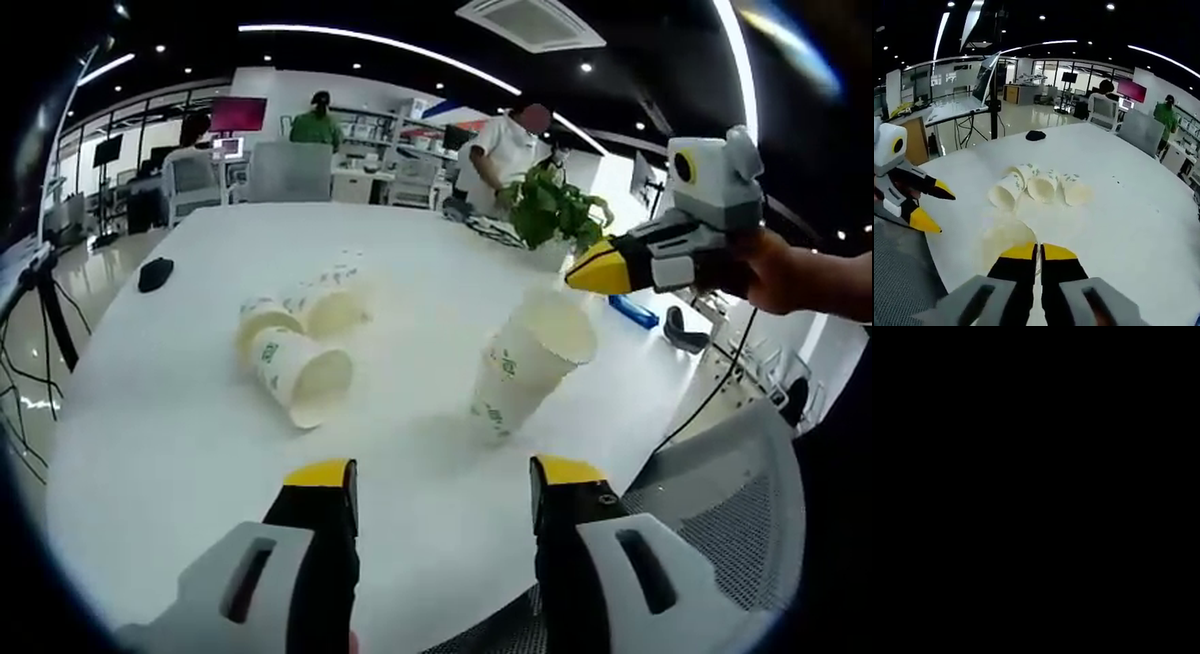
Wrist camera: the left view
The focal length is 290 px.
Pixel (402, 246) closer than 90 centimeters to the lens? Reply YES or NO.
YES.
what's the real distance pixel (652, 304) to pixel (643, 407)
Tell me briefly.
Just about 80.1 centimeters.
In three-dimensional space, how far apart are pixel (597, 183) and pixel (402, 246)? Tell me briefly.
That's roughly 497.8 centimeters.
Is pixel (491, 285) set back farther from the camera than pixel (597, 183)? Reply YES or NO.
NO.
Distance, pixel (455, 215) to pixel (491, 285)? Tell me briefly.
Approximately 67.2 centimeters.
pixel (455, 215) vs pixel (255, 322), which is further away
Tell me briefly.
Pixel (455, 215) is the farther one.
